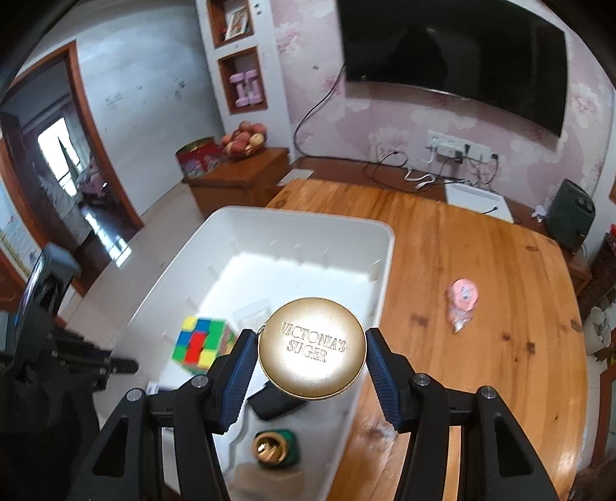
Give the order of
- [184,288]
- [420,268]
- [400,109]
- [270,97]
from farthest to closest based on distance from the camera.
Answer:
[270,97] → [400,109] → [420,268] → [184,288]

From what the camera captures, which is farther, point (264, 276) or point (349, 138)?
point (349, 138)

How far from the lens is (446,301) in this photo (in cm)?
28.3

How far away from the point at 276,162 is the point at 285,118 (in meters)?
0.285

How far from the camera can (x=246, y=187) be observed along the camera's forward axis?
3.337ft

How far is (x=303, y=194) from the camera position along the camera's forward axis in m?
0.489

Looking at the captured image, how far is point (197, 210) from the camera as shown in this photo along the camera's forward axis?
1.794 metres

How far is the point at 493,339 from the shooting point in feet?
0.768

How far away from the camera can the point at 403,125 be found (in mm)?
961

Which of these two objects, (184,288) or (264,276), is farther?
(264,276)

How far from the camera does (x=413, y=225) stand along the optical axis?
0.389m

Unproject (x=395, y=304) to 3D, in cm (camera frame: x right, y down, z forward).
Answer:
(10.8, 4.1, 29.3)

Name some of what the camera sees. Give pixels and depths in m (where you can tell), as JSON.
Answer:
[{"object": "gold round cap", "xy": [312, 353], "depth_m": 0.105}, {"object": "white bin", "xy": [387, 247]}, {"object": "pink packet", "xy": [462, 299], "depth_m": 0.263}, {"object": "black charger", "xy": [274, 401], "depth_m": 0.206}, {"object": "green-and-gold bottle", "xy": [275, 449], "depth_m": 0.159}]

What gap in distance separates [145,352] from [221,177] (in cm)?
102.8

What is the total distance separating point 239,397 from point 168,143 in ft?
8.564

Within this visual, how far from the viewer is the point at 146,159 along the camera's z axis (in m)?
1.664

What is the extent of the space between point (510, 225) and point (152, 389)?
2.221 ft

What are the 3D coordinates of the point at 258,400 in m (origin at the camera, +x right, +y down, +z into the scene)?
(-0.053, 0.127, 0.208)
